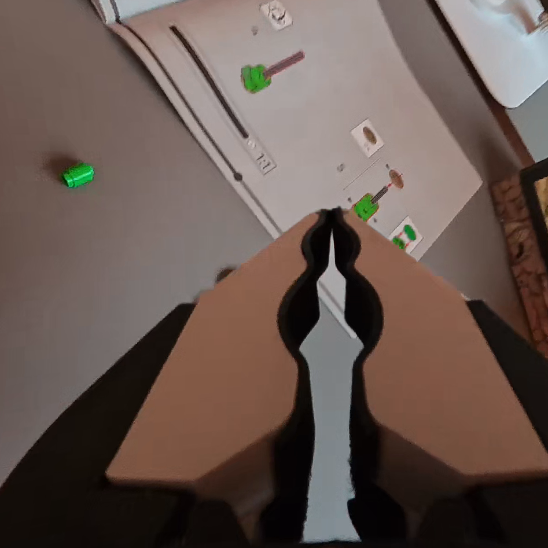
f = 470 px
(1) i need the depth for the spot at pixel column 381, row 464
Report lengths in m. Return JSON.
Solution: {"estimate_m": 0.071}
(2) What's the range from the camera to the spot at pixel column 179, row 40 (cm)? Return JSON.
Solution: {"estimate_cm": 23.4}
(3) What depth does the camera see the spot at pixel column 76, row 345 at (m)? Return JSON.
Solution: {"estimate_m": 0.194}
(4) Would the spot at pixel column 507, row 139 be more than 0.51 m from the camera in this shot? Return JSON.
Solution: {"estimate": false}
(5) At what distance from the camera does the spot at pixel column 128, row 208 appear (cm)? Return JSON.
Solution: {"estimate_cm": 21.3}
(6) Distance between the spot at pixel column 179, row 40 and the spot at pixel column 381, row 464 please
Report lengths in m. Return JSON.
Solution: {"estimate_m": 0.227}
